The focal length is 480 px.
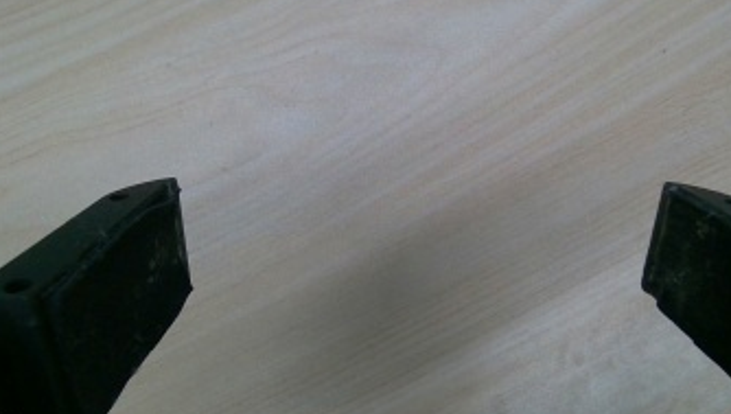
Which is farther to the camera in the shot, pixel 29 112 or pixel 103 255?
pixel 29 112

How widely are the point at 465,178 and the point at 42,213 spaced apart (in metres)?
0.143

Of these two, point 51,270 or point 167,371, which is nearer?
point 51,270

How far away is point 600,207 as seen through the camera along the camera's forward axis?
0.154 meters

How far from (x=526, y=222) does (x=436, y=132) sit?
0.042m

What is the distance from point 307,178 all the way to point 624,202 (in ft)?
0.348

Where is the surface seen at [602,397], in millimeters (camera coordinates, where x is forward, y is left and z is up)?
(145, -74, -59)

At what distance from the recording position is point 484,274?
15.3 centimetres

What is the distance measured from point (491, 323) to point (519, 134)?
63 mm

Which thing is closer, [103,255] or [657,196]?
[103,255]

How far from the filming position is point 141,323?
80mm

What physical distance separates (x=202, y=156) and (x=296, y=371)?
78mm

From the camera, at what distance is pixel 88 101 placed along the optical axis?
0.169m

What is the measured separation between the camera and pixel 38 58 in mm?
172

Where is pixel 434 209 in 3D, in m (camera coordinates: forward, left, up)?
(0.157, -0.023, -0.001)

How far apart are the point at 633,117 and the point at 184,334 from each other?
16.6cm

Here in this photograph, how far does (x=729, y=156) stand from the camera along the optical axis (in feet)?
0.507

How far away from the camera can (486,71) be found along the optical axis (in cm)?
16.3

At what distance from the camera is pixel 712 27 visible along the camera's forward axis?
0.162 meters

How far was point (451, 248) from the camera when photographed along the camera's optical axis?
0.507ft

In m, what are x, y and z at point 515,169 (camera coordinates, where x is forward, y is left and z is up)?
(0.157, -0.050, 0.012)
